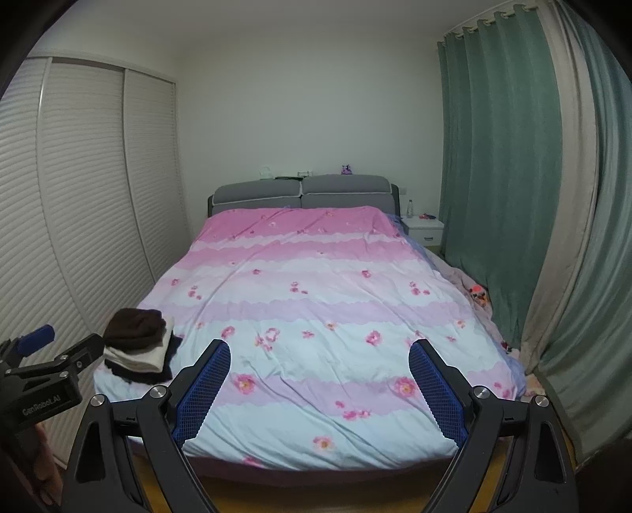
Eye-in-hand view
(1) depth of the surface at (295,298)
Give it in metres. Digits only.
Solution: 1.07
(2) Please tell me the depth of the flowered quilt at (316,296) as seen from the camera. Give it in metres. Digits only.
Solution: 1.08
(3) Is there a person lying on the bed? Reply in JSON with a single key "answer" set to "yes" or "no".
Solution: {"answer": "no"}
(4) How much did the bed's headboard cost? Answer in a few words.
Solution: Can't tell from the photo
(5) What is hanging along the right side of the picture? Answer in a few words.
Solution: Green and beige curtains
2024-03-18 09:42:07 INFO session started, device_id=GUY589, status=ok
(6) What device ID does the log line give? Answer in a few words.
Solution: GUY589
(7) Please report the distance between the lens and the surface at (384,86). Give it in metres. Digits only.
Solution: 1.90
